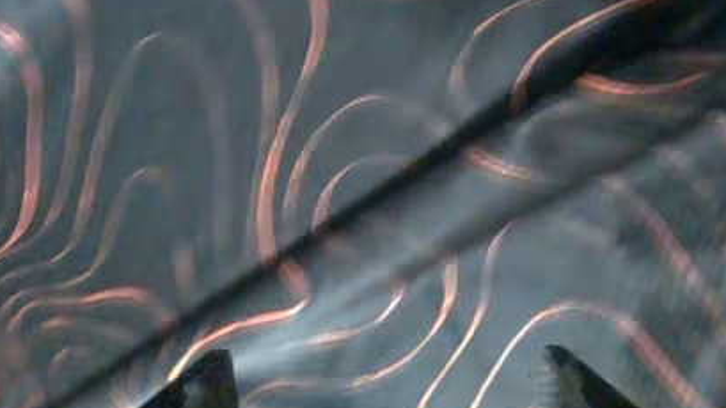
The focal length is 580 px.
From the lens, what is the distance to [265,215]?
0.582ft

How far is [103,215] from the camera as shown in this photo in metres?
0.206

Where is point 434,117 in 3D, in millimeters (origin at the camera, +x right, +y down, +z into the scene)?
(18, -22, 144)

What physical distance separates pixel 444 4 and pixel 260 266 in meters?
0.101

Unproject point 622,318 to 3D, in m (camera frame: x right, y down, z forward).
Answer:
(0.066, 0.029, 0.145)

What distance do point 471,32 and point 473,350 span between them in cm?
9.0

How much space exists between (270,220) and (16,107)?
0.103 m

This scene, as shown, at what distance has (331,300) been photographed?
0.181 metres

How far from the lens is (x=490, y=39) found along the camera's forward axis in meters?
0.131

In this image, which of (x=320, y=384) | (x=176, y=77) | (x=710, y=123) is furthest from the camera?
(x=320, y=384)

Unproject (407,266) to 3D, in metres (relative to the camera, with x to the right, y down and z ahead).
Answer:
(0.013, 0.018, 0.165)

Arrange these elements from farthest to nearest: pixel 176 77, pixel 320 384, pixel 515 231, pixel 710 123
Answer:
pixel 320 384 > pixel 176 77 > pixel 515 231 > pixel 710 123

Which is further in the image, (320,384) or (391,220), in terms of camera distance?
(320,384)

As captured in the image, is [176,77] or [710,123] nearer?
[710,123]

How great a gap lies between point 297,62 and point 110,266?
11.5 cm

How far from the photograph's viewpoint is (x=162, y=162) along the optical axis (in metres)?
0.185

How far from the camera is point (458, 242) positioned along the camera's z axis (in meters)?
0.155

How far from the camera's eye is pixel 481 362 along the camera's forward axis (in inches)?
6.61

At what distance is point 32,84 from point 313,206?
0.107m

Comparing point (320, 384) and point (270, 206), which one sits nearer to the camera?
point (270, 206)

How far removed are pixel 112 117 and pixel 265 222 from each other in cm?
6.1

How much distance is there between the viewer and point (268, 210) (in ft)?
0.577

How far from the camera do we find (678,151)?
124mm
